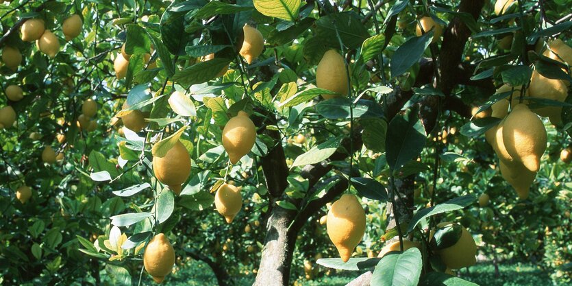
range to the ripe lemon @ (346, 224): 105.6 centimeters
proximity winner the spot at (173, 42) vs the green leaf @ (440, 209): the green leaf @ (440, 209)
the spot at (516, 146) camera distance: 99.7 centimeters
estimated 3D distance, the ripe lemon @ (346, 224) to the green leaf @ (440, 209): 13.2 centimeters
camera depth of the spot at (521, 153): 99.6 centimeters
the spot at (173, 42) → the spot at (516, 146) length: 53.7 centimeters
